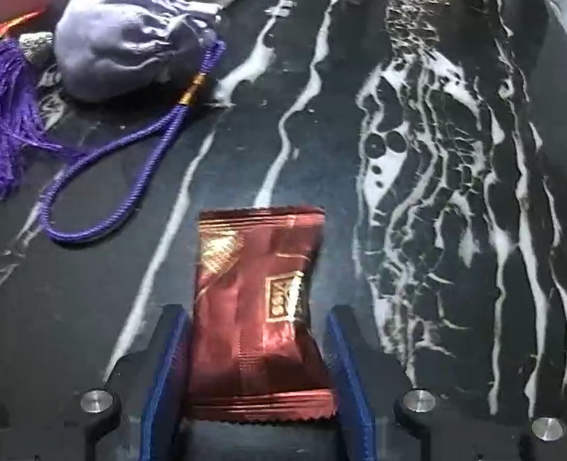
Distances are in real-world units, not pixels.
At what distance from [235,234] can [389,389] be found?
0.235 ft

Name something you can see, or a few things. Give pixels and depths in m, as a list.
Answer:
- small dark red foil sachet (259,321): 0.124 m

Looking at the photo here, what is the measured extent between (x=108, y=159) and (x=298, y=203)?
7.8 cm

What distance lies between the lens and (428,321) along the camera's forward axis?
0.135 metres

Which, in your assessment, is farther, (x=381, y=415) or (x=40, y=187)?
(x=40, y=187)

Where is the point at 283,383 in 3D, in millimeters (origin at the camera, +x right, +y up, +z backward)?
(0, -42, -116)

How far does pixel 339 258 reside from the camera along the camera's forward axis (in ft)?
0.479

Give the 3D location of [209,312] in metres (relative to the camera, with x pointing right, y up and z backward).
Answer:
(-0.022, -0.024, -0.126)

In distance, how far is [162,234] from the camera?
148mm

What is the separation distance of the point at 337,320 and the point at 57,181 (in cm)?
11.8

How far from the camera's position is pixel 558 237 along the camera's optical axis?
0.155m

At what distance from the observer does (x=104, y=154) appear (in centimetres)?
16.5

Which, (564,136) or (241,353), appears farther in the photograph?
(564,136)

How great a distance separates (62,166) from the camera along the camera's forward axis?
16.2 centimetres

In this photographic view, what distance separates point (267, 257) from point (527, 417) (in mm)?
101

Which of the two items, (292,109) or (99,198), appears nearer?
(99,198)

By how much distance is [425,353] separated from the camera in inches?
5.07

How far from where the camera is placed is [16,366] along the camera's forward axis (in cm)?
11.8
